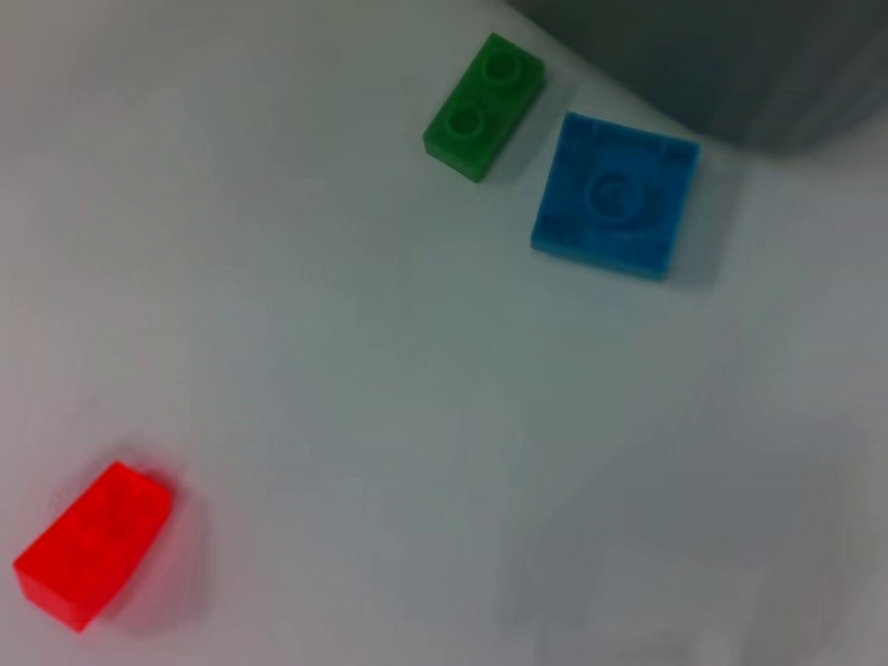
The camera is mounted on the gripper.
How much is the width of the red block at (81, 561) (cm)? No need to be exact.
Roughly 2 centimeters
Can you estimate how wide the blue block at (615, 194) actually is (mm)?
Roughly 32 millimeters
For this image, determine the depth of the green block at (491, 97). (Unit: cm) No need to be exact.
Roughly 21 centimeters
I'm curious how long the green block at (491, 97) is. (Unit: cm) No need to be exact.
Roughly 3 centimeters
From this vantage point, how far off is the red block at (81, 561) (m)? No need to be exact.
Roughly 0.18 meters
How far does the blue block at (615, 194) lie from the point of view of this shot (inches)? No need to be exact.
Roughly 8 inches
